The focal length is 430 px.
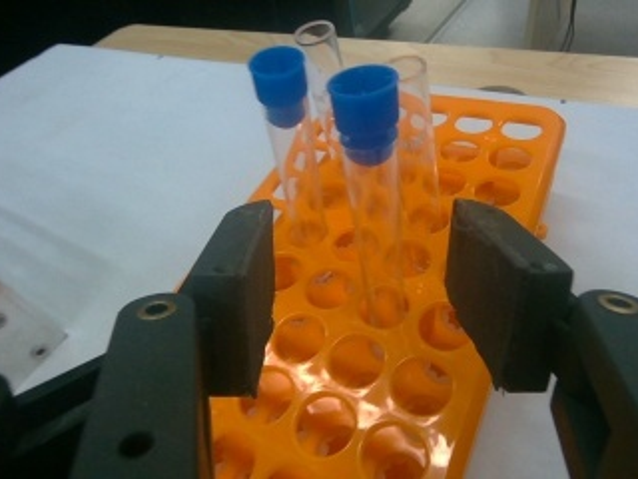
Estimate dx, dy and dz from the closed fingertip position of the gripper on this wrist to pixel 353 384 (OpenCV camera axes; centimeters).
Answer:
(0.0, 4.0, 2.8)

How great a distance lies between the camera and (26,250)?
0.297 m

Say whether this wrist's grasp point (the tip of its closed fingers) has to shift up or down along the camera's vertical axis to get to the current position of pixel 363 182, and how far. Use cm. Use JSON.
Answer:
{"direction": "up", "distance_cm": 2.1}

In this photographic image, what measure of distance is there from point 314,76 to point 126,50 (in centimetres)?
43.3

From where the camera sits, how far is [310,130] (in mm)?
140

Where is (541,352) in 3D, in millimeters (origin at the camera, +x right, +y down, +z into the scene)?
(39, 20, 75)

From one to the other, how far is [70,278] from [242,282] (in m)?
0.239

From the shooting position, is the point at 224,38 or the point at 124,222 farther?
the point at 224,38

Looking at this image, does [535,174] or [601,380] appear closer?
[601,380]

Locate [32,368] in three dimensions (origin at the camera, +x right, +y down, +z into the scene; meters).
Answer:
(-0.149, 0.067, 0.228)

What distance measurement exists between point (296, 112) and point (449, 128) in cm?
11.0

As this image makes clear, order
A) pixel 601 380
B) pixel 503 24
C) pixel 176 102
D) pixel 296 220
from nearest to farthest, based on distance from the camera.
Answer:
1. pixel 601 380
2. pixel 296 220
3. pixel 176 102
4. pixel 503 24

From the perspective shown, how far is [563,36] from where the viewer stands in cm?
127.9

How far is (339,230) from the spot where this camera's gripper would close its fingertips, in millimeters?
70

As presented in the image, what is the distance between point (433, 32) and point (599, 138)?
5.693ft

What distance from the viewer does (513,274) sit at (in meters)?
0.074

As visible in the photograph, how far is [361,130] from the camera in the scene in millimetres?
100

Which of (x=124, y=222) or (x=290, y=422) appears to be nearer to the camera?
(x=290, y=422)

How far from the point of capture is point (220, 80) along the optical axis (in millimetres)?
404

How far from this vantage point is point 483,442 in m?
0.163

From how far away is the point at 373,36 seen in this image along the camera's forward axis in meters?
1.672

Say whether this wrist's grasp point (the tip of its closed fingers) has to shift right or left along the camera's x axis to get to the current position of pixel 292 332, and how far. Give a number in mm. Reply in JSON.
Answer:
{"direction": "left", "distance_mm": 21}

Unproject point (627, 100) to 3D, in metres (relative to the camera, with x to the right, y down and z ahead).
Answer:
(0.218, -0.098, 0.298)

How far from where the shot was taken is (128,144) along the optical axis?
362 millimetres

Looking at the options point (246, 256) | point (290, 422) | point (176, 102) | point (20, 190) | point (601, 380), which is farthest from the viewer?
point (176, 102)

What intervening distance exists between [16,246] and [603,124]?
1.291ft

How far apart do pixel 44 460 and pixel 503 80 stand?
378mm
